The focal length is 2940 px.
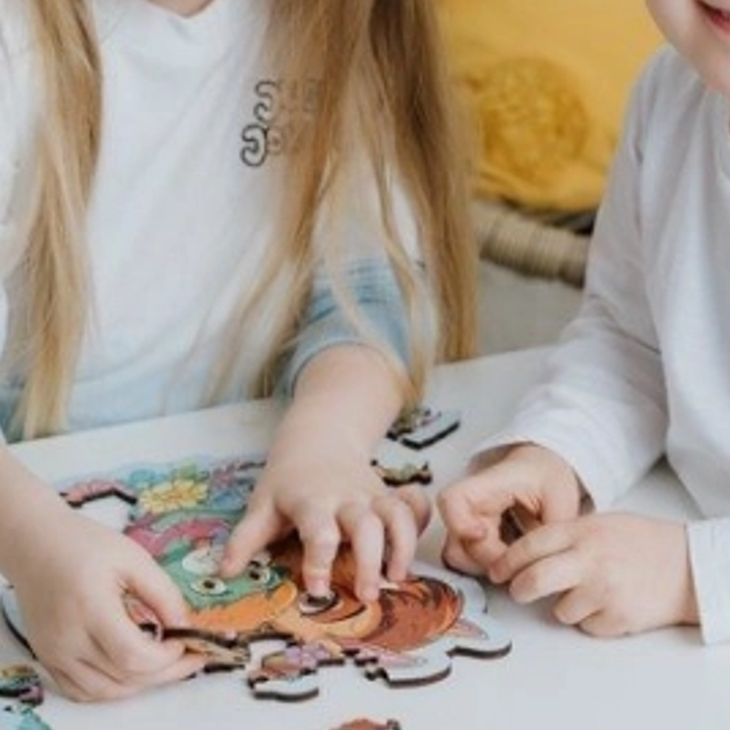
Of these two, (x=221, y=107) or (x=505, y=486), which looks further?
(x=221, y=107)

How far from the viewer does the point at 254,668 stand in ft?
4.24

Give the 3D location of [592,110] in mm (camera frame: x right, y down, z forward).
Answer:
(178, -199, 2291)

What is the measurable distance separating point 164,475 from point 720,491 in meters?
0.28

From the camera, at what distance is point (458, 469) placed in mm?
1491

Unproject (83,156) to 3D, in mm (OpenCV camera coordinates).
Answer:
(-156, -115, 1622)

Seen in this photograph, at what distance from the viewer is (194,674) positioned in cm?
129

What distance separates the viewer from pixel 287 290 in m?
1.67

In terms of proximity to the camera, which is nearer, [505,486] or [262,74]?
[505,486]

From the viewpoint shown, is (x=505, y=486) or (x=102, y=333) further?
(x=102, y=333)

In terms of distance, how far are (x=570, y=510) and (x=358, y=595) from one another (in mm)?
126

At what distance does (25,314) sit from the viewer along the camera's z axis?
5.37ft

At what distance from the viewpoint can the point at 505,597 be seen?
135cm

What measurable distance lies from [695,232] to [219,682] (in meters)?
0.34

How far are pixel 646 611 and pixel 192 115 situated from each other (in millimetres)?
479

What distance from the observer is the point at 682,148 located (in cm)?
146

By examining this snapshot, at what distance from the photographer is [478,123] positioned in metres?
2.30

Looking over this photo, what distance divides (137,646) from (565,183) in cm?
108

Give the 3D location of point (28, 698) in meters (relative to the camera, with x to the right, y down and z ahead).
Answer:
(-0.15, 0.14, 1.29)

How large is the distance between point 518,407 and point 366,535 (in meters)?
0.19

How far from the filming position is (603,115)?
229 cm
